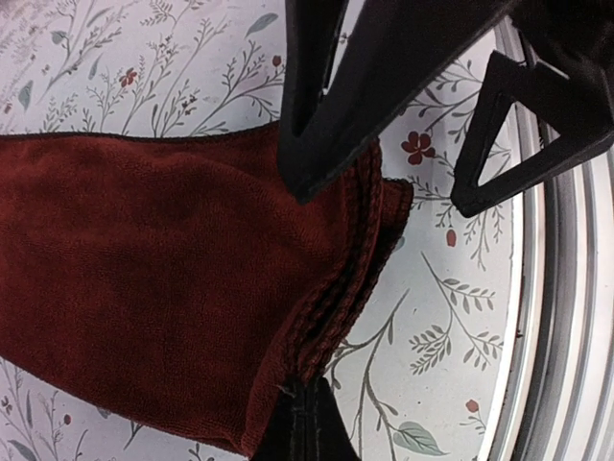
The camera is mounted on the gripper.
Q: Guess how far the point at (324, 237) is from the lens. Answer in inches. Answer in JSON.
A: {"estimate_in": 5}
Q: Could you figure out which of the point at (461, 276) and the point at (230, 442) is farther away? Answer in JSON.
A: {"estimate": "point at (461, 276)"}
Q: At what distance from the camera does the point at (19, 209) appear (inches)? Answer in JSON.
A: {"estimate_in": 6}
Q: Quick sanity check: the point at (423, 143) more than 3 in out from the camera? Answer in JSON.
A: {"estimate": true}
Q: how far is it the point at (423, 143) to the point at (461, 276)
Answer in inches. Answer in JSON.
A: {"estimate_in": 3}
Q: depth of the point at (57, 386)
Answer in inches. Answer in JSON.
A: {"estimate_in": 5}
